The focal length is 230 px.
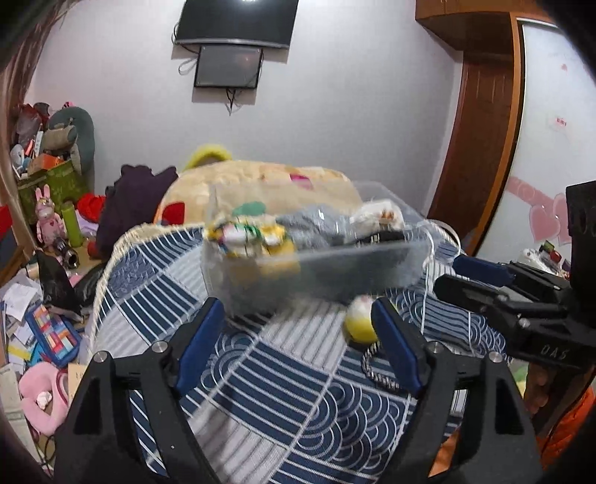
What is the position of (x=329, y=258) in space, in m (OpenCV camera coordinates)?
(0.025, 0.014, 0.190)

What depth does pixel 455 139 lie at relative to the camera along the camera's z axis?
69.01 inches

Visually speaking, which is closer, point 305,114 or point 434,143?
point 305,114

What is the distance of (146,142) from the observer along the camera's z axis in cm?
116.0

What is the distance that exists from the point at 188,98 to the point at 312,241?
1.464 m

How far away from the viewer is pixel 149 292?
8.48 inches

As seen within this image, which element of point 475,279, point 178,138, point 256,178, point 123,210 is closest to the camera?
point 475,279

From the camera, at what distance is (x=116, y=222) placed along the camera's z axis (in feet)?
1.635

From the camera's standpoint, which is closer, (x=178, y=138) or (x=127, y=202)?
(x=127, y=202)

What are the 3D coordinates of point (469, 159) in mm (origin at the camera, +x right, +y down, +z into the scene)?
(1634, -789, 1642)

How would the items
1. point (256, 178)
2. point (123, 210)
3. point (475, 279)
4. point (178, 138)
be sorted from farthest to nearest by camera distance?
point (178, 138) → point (256, 178) → point (123, 210) → point (475, 279)

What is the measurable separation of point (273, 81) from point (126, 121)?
102.1 cm

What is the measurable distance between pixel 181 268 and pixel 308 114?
4.939 ft

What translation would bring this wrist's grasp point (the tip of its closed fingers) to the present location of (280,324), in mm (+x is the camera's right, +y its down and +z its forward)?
(-17, 44, 77)

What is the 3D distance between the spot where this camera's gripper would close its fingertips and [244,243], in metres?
0.057

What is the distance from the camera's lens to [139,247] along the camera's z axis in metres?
0.264

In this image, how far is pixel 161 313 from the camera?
19.7 cm

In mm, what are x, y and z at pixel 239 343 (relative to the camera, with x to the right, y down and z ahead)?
(-53, 91, 187)

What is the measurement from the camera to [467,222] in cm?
175.4

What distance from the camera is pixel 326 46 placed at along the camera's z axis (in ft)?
3.785

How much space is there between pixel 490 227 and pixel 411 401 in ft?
4.641

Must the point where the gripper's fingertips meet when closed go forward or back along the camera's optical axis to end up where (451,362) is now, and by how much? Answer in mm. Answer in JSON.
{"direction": "back", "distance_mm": 72}

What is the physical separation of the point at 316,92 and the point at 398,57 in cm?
85.2

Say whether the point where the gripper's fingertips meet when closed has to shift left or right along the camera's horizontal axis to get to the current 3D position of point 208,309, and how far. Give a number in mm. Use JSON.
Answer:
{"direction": "left", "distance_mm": 41}

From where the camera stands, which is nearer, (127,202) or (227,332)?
(227,332)

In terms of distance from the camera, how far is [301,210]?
0.765 feet

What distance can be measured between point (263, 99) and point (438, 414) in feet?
5.249
